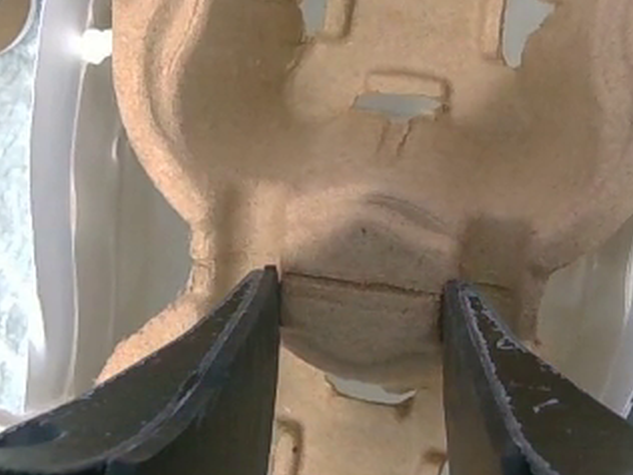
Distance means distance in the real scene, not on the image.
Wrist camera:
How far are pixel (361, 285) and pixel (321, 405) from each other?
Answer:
5.9 centimetres
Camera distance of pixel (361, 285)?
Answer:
14.9 centimetres
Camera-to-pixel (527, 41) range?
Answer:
15.3 centimetres
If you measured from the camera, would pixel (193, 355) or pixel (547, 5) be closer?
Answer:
pixel (193, 355)
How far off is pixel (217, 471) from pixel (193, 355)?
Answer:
1.5 centimetres
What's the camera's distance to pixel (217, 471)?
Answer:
9.8 centimetres
